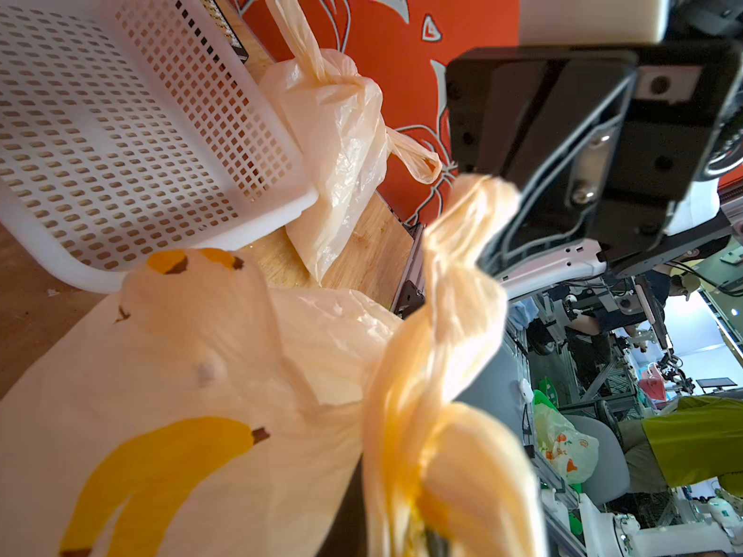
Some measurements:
TCP to the basket at pixel (113,123) along tool axis (centimeters): 30.5
the basket at pixel (113,123) offset from gripper (L/R) (centimeters): 30.3 left
vertical aim offset for the basket at pixel (113,123), gripper frame (centimeters): 7.0 up
